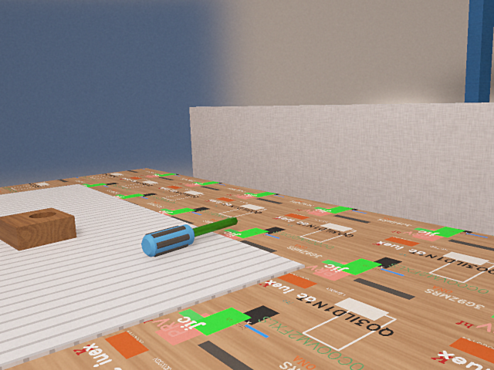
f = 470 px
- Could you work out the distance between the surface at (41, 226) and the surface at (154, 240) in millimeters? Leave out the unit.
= 149
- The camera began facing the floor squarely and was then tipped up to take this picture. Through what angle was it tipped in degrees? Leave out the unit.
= 80
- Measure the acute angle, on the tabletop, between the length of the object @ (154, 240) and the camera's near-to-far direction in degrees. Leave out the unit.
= 44
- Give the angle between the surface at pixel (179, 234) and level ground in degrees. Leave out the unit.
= 53
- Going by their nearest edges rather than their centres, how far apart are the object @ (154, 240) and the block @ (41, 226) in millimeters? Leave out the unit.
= 117
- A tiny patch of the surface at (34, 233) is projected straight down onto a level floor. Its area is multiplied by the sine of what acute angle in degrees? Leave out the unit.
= 0
